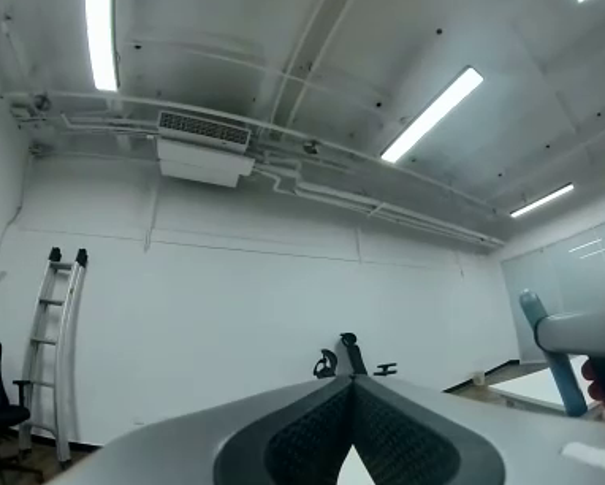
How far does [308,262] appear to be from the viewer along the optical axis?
7.079m

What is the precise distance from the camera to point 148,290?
552.4 cm

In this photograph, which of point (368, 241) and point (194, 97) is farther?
point (368, 241)

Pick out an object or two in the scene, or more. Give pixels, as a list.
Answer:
- knife (558, 362)

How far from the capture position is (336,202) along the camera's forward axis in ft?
22.757

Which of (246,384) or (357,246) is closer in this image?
(246,384)

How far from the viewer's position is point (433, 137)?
6.795 metres

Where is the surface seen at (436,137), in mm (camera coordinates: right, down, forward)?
(4157, -3543, 6754)

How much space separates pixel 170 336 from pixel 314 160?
5.873 metres

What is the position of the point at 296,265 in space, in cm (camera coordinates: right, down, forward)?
(-16.7, 65.4, 694.1)

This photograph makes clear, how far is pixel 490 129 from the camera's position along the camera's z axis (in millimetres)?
6021

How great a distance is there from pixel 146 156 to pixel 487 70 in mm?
9470

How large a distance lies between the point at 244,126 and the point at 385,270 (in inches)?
240.18

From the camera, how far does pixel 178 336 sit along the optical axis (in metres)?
5.317

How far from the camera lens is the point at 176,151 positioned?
17.982 ft

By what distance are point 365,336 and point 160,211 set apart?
6757 millimetres

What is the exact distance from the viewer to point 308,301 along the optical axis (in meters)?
6.591
